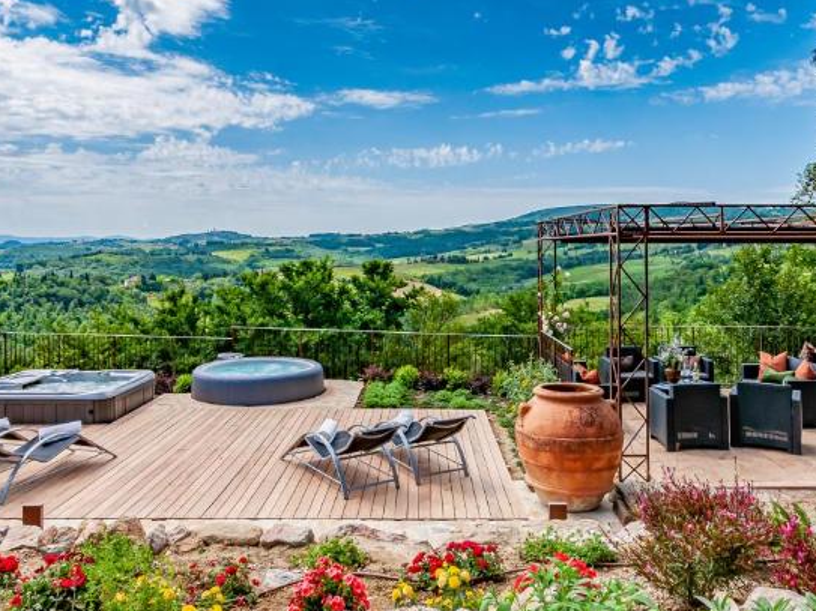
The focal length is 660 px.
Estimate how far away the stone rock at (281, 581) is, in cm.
411.3
